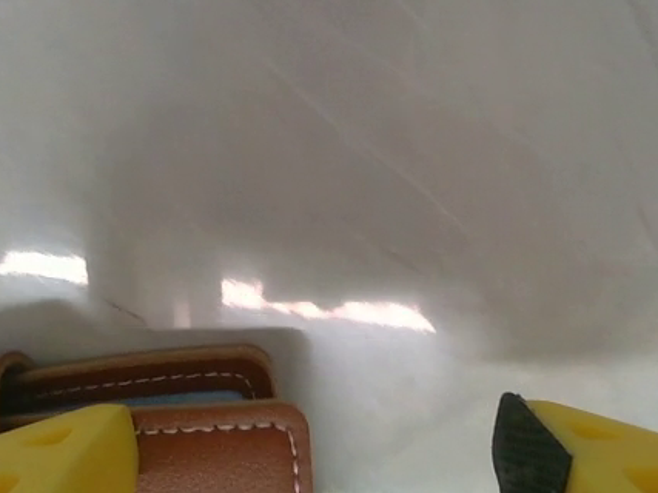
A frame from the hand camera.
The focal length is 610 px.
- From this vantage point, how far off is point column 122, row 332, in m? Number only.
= 0.102
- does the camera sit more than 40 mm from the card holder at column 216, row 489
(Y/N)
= Y
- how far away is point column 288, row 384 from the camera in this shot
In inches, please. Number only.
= 4.2
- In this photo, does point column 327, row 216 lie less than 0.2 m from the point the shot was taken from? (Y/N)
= Y
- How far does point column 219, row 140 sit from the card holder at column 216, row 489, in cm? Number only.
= 5.5
